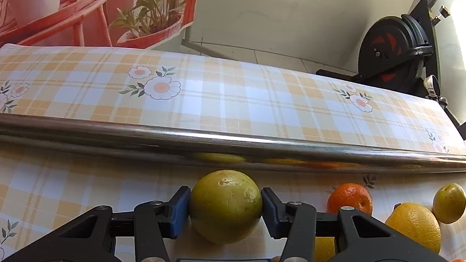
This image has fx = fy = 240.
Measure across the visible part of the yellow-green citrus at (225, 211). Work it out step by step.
Actual size ≈ 4.4 cm
Edge pixels: (225, 169), (225, 244)
Size in the image = 244 − 169 = 75 px
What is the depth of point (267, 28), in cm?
120.3
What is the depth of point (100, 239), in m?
0.068
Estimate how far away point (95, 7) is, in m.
0.512
